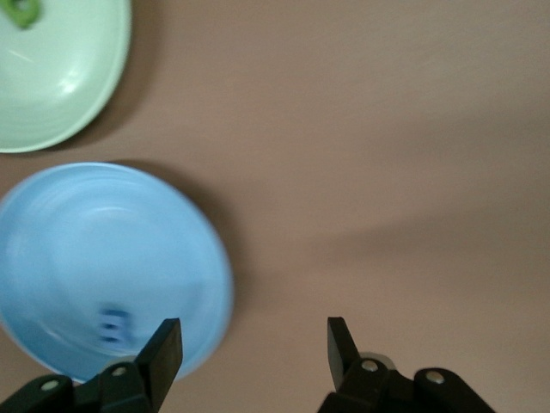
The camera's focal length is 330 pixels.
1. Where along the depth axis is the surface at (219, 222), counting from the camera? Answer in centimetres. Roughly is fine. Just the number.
27
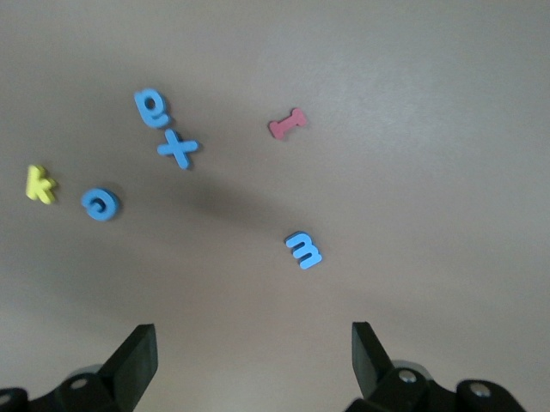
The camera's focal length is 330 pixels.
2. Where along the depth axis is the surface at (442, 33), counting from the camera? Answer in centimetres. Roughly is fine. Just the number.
28
